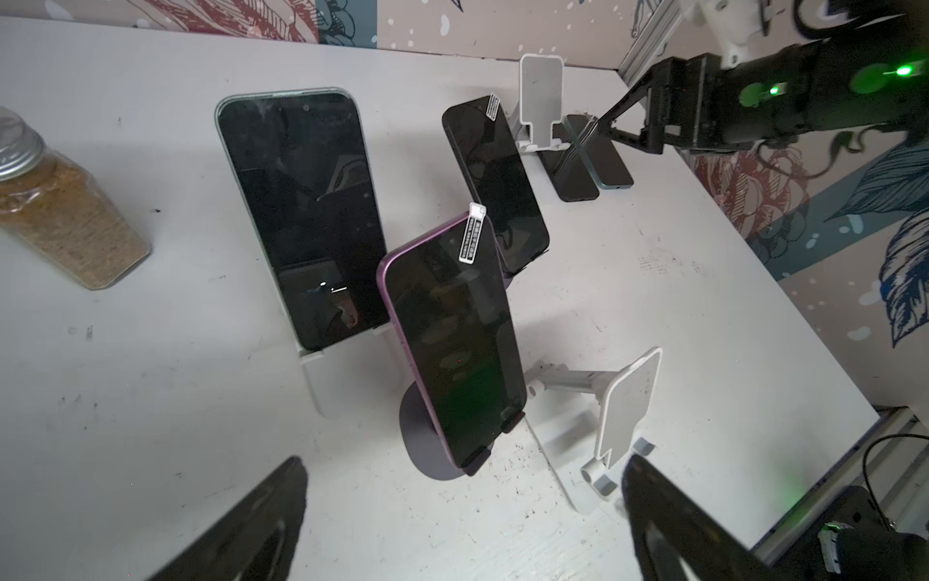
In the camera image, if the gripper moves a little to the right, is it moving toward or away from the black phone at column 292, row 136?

Away from

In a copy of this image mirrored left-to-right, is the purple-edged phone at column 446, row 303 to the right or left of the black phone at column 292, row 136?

Left

